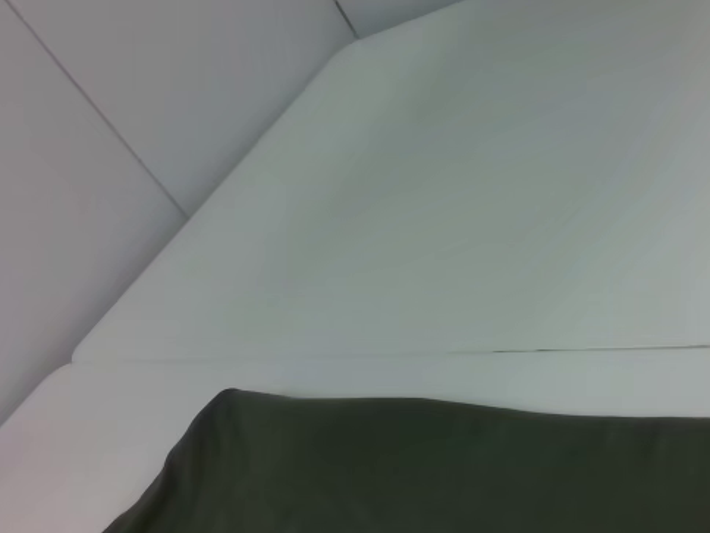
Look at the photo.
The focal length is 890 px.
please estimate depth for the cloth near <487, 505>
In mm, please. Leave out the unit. 439
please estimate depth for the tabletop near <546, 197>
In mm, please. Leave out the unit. 630
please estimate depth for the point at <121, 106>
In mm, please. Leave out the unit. 1007
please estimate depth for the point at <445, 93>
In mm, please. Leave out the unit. 891
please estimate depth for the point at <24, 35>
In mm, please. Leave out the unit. 934
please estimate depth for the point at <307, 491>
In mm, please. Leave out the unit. 532
